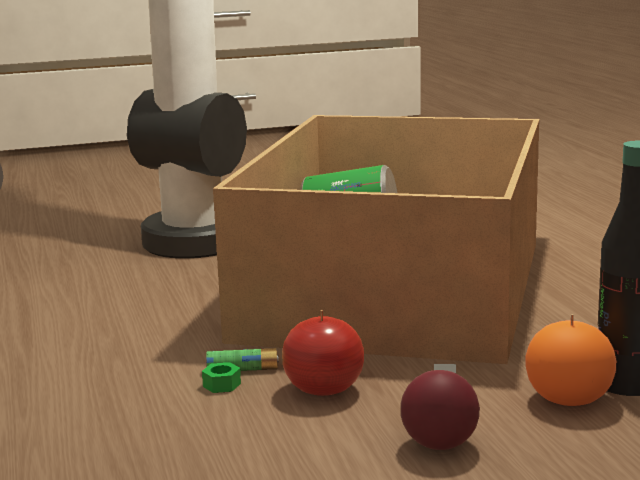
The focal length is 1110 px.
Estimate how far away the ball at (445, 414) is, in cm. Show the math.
Physical size ~ 6.4 cm
Edges: (412, 381), (468, 437)
Size in pixels = sqrt((468 - 412)**2 + (437 - 381)**2) = 79 px
Distance from the camera = focal length * physical size / size in pixels = 1110 * 6.4 / 79 = 89.9 cm
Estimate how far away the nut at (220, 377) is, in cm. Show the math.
Physical size ~ 3.6 cm
Edges: (202, 379), (240, 376)
Size in pixels = sqrt((240 - 202)**2 + (379 - 376)**2) = 38 px
Distance from the camera = focal length * physical size / size in pixels = 1110 * 3.6 / 38 = 105.2 cm
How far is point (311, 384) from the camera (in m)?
1.02
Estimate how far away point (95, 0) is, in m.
2.06
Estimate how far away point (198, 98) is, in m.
1.43
